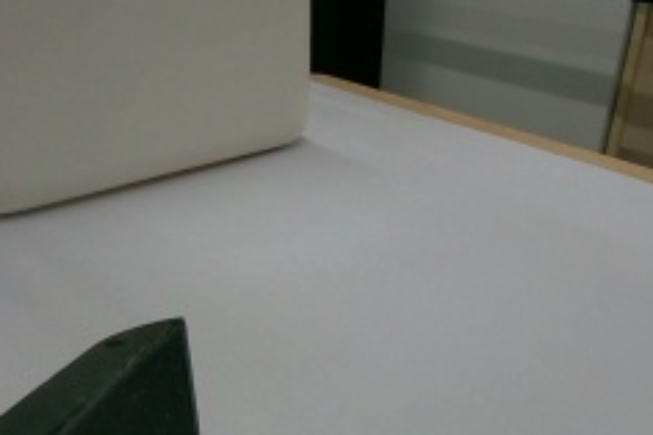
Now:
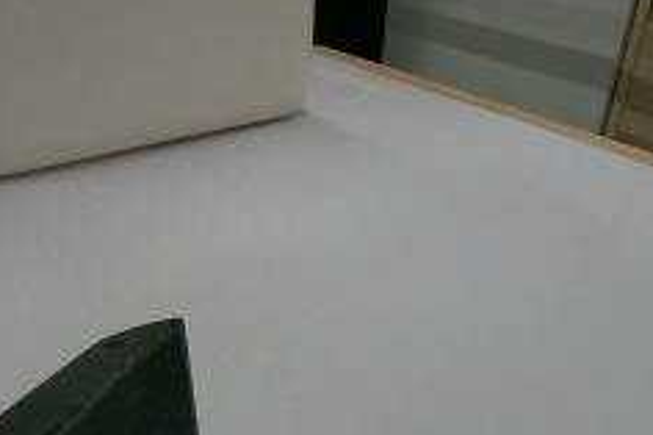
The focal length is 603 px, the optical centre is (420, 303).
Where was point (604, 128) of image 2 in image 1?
[605, 145]
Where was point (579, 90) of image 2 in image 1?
[579, 107]
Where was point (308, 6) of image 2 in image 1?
[305, 38]
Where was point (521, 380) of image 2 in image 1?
[520, 401]
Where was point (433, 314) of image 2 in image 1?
[432, 336]
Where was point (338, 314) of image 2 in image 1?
[338, 339]
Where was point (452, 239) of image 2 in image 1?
[451, 261]
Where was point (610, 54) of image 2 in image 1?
[609, 70]
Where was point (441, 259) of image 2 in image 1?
[440, 281]
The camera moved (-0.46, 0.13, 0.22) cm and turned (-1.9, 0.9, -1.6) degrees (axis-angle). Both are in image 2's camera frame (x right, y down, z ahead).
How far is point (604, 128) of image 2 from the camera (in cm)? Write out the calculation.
Match in image 1: (605, 145)
Lens distortion: small
With the camera's turn undone = (605, 145) rotated by (1.9, -0.9, 1.6) degrees = (601, 129)
Disparity in x = 601 - 604 = -3 px, too small to triangulate
Depth by eye ≈ 152.6 cm
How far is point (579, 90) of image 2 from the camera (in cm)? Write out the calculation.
Match in image 1: (579, 107)
Lens distortion: small
With the camera's turn undone = (579, 107) rotated by (1.9, -0.9, 1.6) degrees = (576, 90)
Disparity in x = 576 - 579 = -3 px, too small to triangulate
Depth by eye ≈ 149.6 cm
